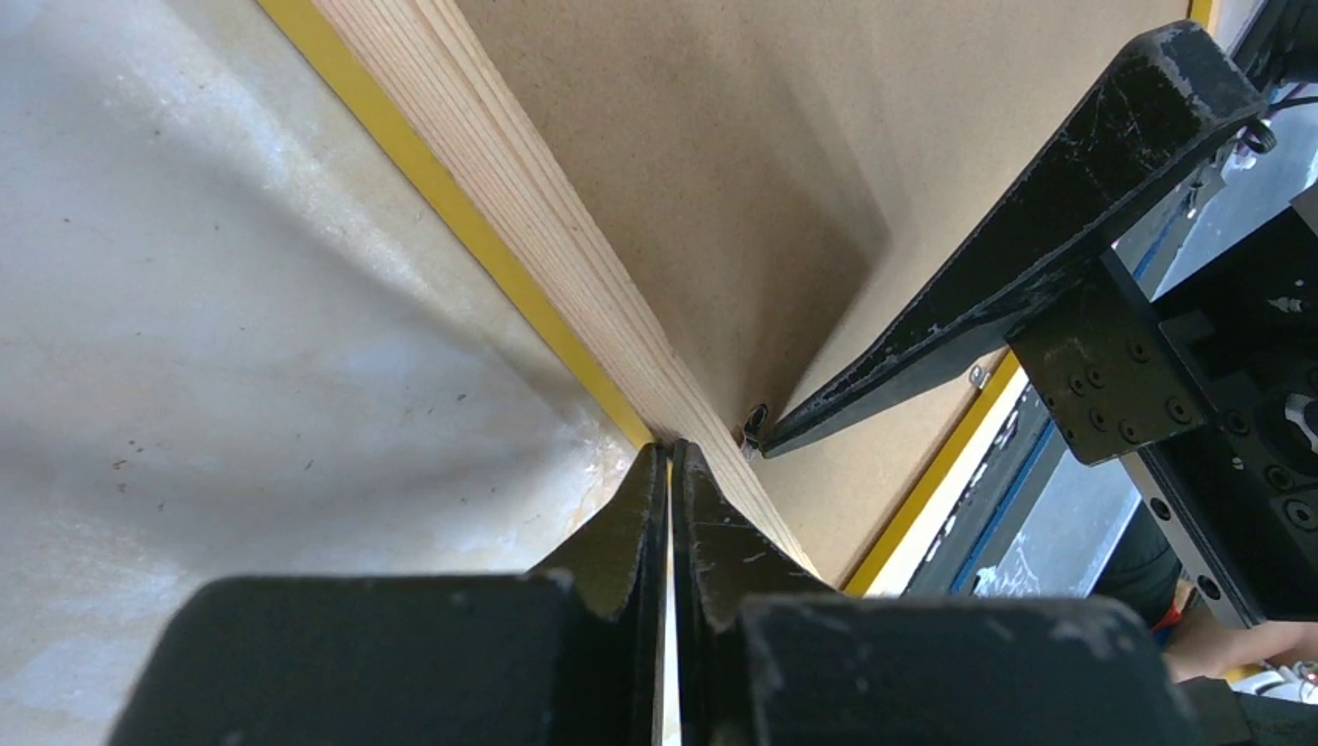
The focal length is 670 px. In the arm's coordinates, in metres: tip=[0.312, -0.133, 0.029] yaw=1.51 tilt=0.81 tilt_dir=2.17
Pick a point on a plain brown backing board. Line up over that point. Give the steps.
Plain brown backing board: at (793, 139)
Where the gripper would land: (620, 428)
Gap right in the image ≈ 0.047 m
Gap up in the image ≈ 0.065 m
Image right, in the arm's axes = (cos(yaw), sin(yaw)) = (cos(1.51), sin(1.51)) = (0.061, 0.998)
Image up, in the arm's axes = (-sin(yaw), cos(yaw)) = (-0.998, 0.061)
Move = gap right × image right + gap up × image up = 0.047 × (0.061, 0.998) + 0.065 × (-0.998, 0.061) = (-0.062, 0.051) m
New position = tip + move = (0.312, -0.133) + (-0.062, 0.051) = (0.250, -0.082) m
Length of the move = √((-0.062)² + 0.051²) = 0.080 m
Lined up already (within 0.02 m)? 0.080 ≥ 0.02, so no
